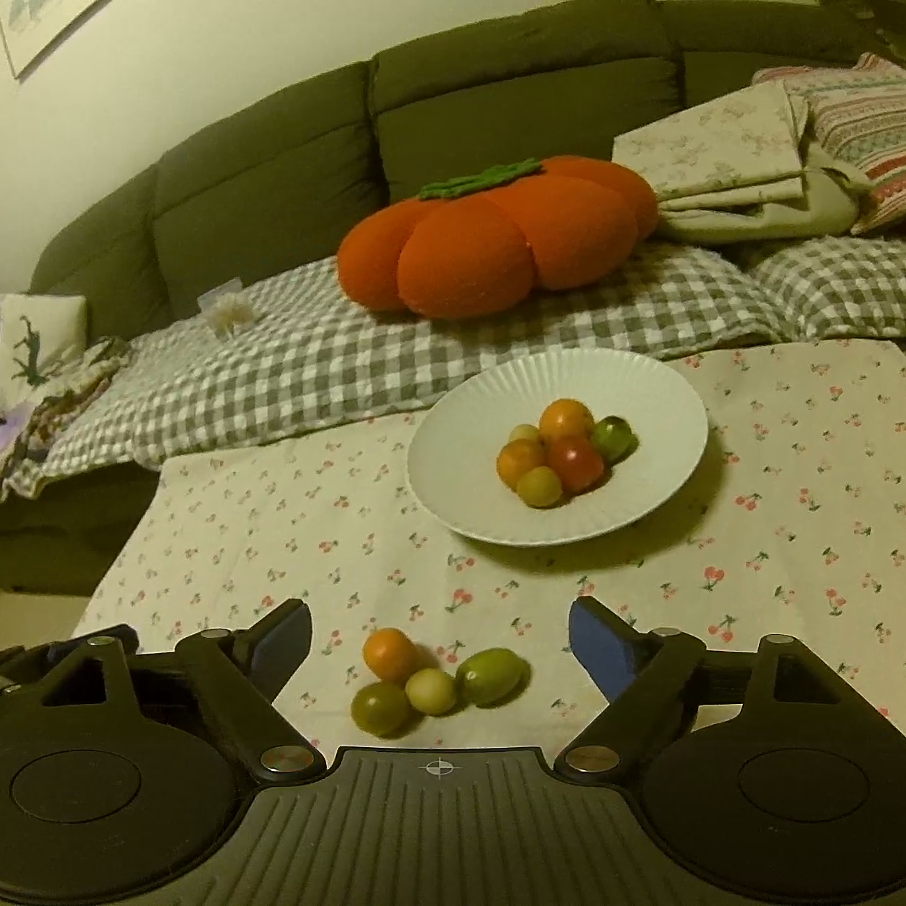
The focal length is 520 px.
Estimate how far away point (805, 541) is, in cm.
25.2
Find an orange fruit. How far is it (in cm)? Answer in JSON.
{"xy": [392, 656], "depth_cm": 26.0}
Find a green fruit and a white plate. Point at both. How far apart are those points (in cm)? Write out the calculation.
Green fruit: at (488, 674), depth ≈ 24.4 cm
White plate: at (461, 435), depth ≈ 39.6 cm
Gap across the image ≈ 13.0 cm
Depth gap = 39.6 - 24.4 = 15.2 cm
Total distance = √(gap across the image² + depth gap²) = √(13.0² + 15.2²) = 20.0 cm
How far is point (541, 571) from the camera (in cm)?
30.6
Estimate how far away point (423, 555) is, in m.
0.35
